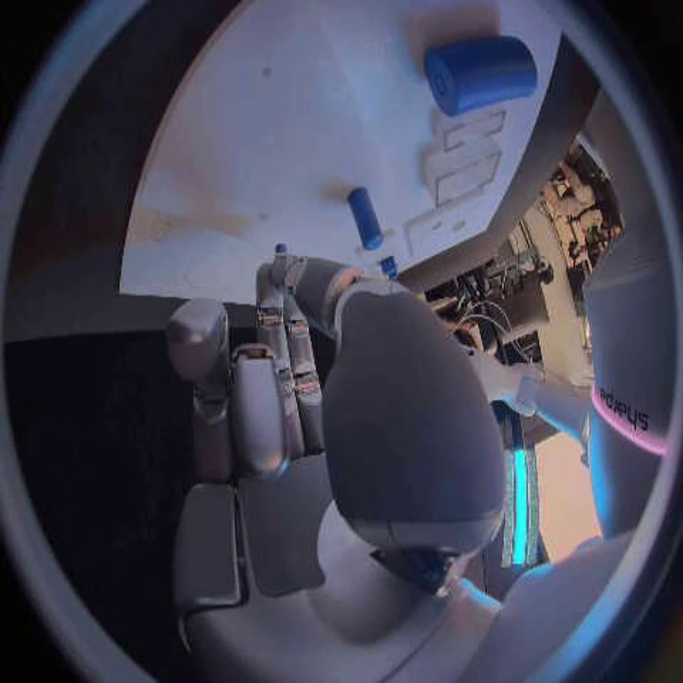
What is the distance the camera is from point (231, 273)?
7.16 inches

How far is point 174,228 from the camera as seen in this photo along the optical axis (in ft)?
0.325

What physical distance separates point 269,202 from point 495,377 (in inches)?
20.53

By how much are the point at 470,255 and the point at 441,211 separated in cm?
33.1

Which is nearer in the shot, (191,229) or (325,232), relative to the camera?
(191,229)

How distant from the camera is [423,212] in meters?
0.192

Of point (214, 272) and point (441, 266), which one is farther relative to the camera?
point (441, 266)

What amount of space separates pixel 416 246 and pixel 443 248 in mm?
99

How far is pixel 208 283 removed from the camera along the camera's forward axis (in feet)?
0.579

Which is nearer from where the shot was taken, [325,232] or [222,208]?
[222,208]

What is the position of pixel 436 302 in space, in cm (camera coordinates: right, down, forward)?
(83.4, -26.4, 146.7)

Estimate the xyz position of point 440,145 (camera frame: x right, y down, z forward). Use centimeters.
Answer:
(8.4, -12.7, 11.0)

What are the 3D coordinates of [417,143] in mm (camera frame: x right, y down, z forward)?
(62, -122, 109)

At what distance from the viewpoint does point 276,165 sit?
10.0 centimetres

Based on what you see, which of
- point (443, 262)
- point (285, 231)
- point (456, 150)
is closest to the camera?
point (456, 150)

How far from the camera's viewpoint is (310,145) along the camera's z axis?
3.78 inches

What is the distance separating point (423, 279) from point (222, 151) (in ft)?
1.714

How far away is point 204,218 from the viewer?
108mm

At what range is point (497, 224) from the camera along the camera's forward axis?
0.278 meters

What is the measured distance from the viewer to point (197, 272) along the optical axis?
152mm

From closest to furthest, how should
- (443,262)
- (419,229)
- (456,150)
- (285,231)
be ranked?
(456,150)
(285,231)
(419,229)
(443,262)

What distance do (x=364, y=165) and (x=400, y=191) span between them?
0.053 meters
